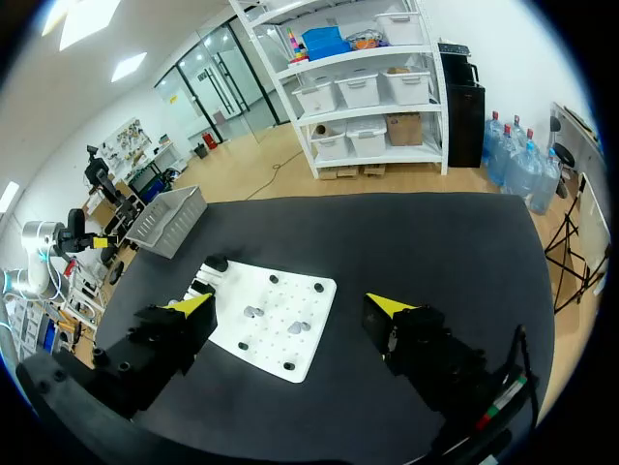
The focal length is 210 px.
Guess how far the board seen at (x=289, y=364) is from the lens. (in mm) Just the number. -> 220
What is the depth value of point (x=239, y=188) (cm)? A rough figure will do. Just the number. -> 231
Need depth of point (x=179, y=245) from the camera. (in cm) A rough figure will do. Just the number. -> 53
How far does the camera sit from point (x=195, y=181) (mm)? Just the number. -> 3122
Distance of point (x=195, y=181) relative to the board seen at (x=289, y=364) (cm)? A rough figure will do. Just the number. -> 349
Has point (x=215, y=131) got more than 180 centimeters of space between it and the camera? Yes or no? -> Yes
